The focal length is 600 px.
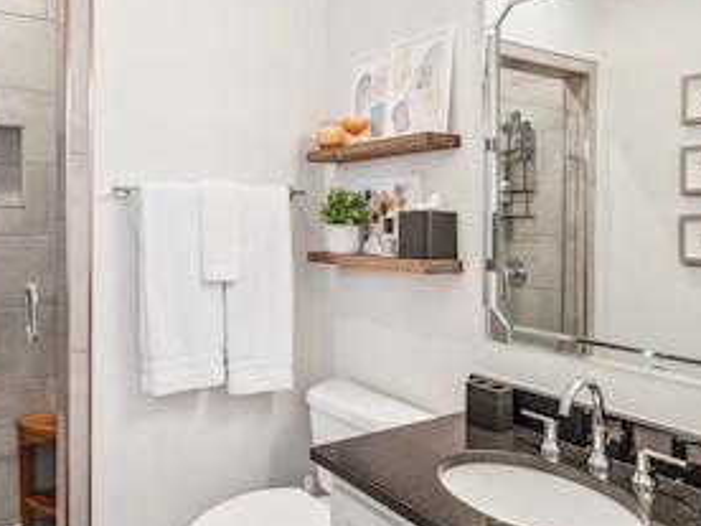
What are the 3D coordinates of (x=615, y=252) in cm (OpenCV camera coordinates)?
(58, -3, 143)

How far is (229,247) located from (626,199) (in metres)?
1.12

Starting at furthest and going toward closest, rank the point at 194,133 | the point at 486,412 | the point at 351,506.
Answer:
the point at 194,133
the point at 486,412
the point at 351,506

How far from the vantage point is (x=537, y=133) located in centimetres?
158

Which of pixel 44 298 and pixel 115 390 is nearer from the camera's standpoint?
pixel 115 390

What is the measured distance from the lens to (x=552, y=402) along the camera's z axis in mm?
1547

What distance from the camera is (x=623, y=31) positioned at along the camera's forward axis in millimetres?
1374

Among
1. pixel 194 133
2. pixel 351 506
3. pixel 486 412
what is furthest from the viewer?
pixel 194 133

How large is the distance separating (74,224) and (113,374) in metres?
0.48

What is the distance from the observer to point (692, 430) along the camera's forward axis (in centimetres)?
133

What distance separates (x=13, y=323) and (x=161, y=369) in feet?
3.23

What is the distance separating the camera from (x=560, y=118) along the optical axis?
1.52 meters

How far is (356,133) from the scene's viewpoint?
198 centimetres

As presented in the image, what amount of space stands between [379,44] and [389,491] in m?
1.43

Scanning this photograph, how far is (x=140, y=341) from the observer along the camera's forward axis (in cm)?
183

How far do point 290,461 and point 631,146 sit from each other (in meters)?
1.55

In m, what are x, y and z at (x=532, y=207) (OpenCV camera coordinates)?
(0.45, -0.15, 1.60)

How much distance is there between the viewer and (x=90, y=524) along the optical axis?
1.79m

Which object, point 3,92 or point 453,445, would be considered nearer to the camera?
point 453,445

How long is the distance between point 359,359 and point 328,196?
22.6 inches

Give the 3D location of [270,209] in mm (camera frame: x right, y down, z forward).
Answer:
(-283, -187, 2016)

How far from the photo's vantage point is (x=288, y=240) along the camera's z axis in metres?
2.07

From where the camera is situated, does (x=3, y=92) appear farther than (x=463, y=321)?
Yes
